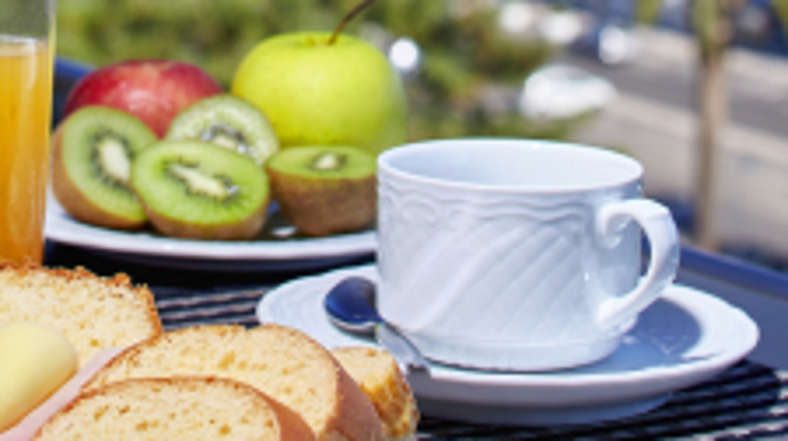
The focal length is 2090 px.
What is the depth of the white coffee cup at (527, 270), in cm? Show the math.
Opposite edges: (378, 255), (679, 255)
Real size ≈ 14.6 cm
Apparent size = 679 - 378 = 301 px
Distance from the camera = focal length × real size / apparent size = 2090 × 14.6 / 301 = 101.4 cm
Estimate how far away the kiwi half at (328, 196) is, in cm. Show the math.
Opposite edges: (271, 189), (376, 189)
Real size ≈ 6.7 cm
Apparent size = 376 - 271 = 105 px
Distance from the camera = focal length × real size / apparent size = 2090 × 6.7 / 105 = 133.4 cm
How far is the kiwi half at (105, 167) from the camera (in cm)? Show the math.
Opposite edges: (105, 106), (105, 227)
Real size ≈ 8.1 cm
Apparent size = 227 - 106 = 121 px
Distance from the camera = focal length × real size / apparent size = 2090 × 8.1 / 121 = 139.9 cm
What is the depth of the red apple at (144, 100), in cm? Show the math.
Opposite edges: (64, 113), (222, 86)
Real size ≈ 11.4 cm
Apparent size = √((222 - 64)² + (113 - 86)²) = 160 px
Distance from the camera = focal length × real size / apparent size = 2090 × 11.4 / 160 = 148.9 cm
